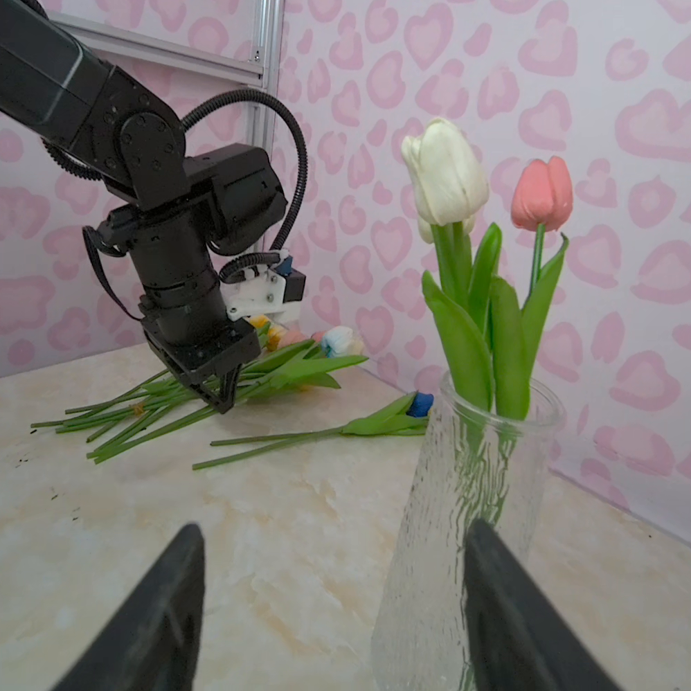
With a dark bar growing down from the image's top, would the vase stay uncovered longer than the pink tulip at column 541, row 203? yes
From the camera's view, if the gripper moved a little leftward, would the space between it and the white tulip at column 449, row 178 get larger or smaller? larger
